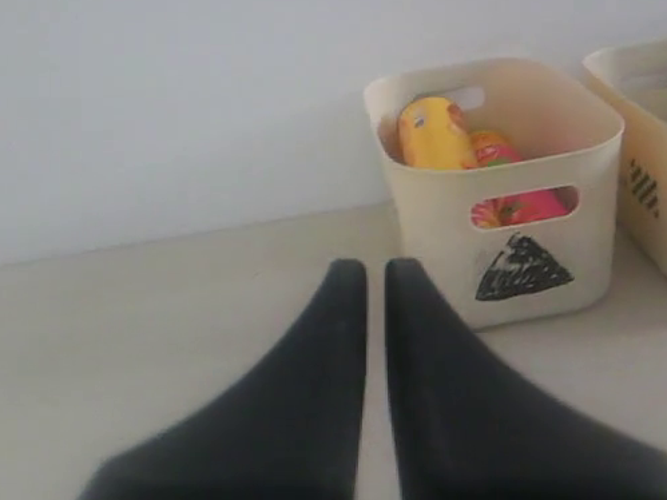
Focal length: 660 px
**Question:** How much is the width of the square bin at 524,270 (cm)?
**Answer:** 15.8 centimeters

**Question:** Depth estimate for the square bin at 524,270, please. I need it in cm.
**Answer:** 47.7 centimeters

